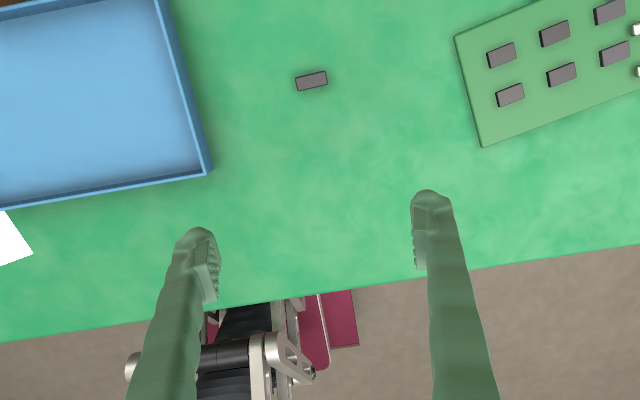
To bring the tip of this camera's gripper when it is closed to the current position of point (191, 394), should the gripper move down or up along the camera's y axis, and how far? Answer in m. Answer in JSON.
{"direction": "down", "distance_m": 0.034}

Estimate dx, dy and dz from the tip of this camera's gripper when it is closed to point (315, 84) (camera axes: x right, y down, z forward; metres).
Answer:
(-0.001, -0.131, 0.166)

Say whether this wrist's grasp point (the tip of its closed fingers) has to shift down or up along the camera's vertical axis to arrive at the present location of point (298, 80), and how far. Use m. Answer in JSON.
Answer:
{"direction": "up", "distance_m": 0.134}

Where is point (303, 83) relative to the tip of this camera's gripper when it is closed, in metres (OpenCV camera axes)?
(-0.013, -0.132, 0.166)

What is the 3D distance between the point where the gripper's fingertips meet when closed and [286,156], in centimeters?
21.0

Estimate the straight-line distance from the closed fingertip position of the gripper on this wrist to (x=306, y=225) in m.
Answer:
0.22

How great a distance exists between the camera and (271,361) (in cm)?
54.8

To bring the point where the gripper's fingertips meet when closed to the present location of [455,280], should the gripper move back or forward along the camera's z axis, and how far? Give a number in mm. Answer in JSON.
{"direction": "back", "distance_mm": 75}

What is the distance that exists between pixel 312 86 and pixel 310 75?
11 millimetres

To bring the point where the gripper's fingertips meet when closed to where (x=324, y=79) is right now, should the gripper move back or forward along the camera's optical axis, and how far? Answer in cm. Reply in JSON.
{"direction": "forward", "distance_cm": 16.5}

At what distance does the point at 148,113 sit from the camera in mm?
351

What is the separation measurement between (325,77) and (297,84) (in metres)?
0.03

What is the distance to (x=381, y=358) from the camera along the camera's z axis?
1399 millimetres

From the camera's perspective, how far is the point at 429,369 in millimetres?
1418

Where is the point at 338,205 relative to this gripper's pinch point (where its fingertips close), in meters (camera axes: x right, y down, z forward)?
(0.024, -0.009, 0.215)

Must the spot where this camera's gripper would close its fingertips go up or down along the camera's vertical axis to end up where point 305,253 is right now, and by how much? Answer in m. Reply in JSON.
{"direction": "down", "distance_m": 0.049}

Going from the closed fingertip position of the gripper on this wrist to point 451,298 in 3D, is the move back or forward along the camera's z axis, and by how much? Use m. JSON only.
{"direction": "back", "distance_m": 0.081}

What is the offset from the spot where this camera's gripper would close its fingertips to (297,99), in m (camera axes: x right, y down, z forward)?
(-0.020, -0.120, 0.179)

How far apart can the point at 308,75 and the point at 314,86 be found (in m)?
0.01

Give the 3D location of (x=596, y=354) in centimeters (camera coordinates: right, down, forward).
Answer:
(114.3, 63.9, 140.1)
